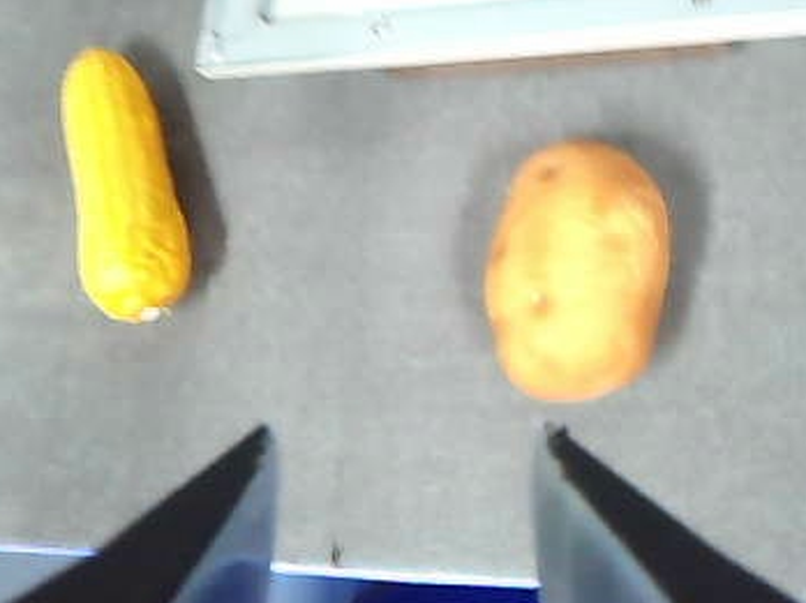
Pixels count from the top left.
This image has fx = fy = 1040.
If a robot asked for the leftmost of the potato located at <580, 246> and the corn located at <130, 218> picked the potato located at <580, 246>, did it make a mistake?
a: yes
b: no
a
If the corn located at <130, 218> stays put and the potato located at <580, 246> is nudged sideways toward it, is the potato located at <580, 246> nudged left or right?
a: right
b: left
b
